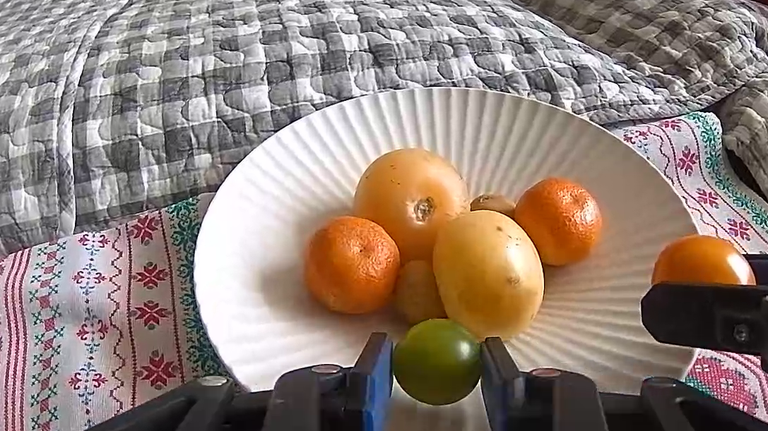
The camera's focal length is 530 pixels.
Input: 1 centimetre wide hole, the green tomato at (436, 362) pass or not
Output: Nope.
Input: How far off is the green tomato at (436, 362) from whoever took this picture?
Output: 14.1 centimetres.
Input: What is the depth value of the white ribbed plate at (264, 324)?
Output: 18.2 centimetres.
